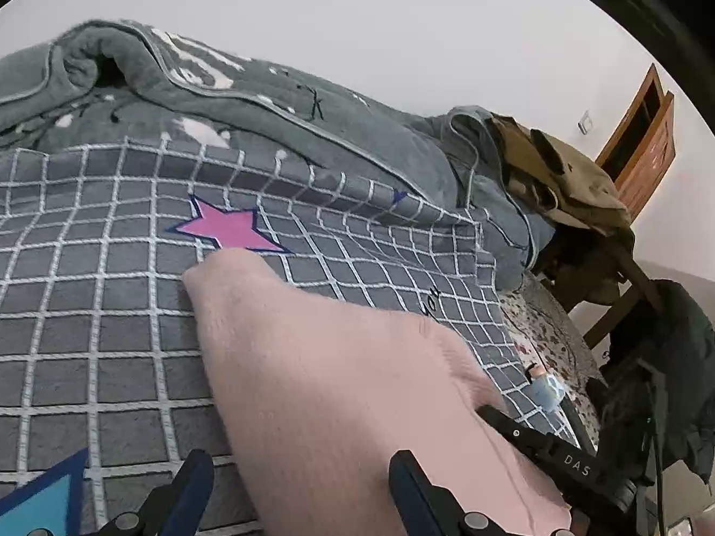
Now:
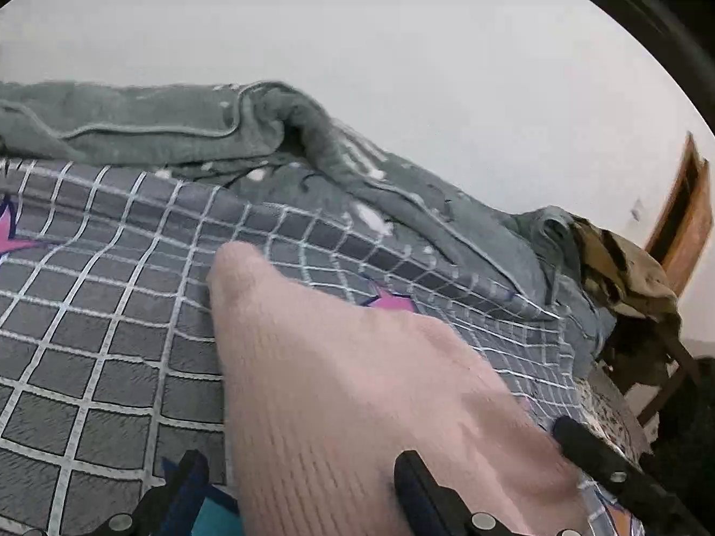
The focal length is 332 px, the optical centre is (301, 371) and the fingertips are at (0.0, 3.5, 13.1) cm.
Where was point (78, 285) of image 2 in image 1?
out of view
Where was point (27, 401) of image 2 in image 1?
out of view
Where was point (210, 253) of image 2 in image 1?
[22, 216]
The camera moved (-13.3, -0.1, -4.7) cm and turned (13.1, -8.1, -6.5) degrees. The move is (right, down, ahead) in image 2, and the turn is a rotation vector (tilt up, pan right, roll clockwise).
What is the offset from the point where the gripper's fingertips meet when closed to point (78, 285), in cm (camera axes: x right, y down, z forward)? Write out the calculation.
Match in image 1: out of view, so can't triangulate
Depth by eye ≈ 20.5 cm
Right of the camera ≈ -17.1 cm
Down from the camera ≈ -6.5 cm
Offset = (right, down, depth) − fingertips = (-17.1, -6.5, 20.5) − (0.0, 3.5, 13.1) = (-17.1, -10.0, 7.4) cm
Between the fingers? no
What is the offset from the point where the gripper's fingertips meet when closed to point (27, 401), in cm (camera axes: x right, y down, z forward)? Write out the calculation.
Match in image 1: out of view, so can't triangulate
Depth by eye ≈ 13.0 cm
Right of the camera ≈ -14.5 cm
Down from the camera ≈ 1.6 cm
Offset = (right, down, depth) − fingertips = (-14.5, 1.6, 13.0) − (0.0, 3.5, 13.1) = (-14.5, -1.9, -0.1) cm
Between the fingers? no
